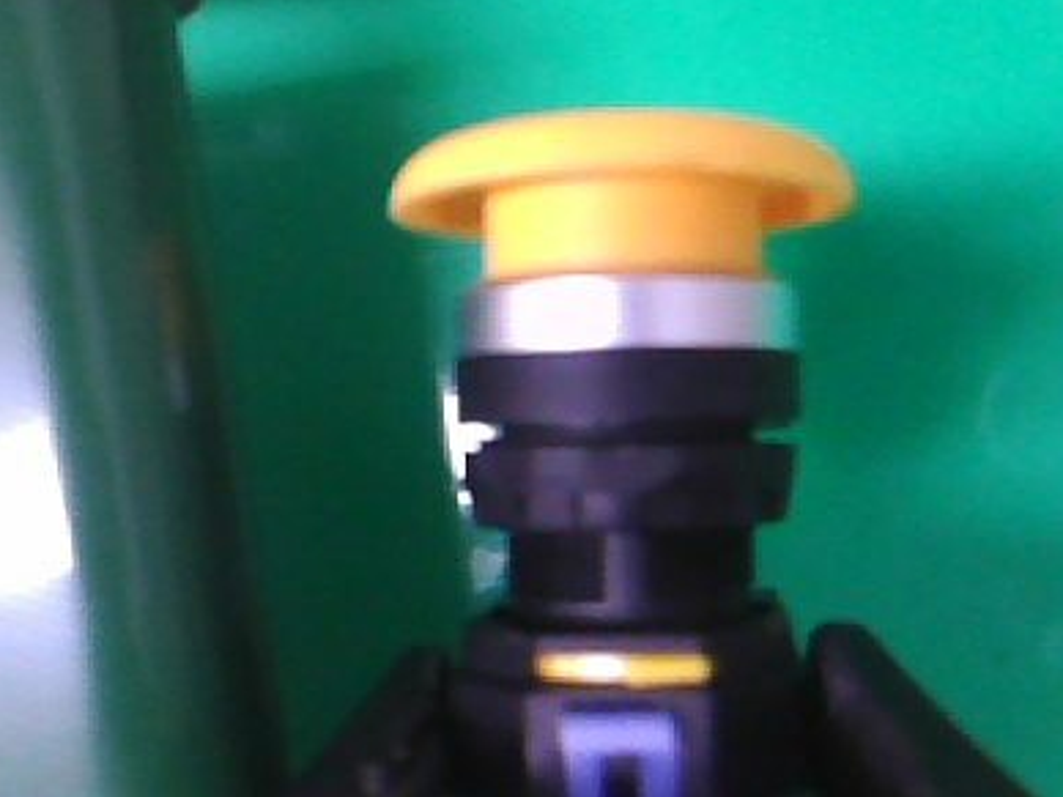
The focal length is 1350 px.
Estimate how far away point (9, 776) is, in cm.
10.5
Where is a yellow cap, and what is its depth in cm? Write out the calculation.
Position in the image: (584, 187)
Edge pixels: (392, 196), (850, 190)
Span in pixels = √((850 - 392)² + (196 - 190)²) = 458 px
Physical span ≈ 3.8 cm
Distance from the camera = focal length · physical span / span in pixels = 1350 · 3.8 / 458 = 11.2 cm
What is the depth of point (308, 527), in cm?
17.2
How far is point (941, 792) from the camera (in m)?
0.085
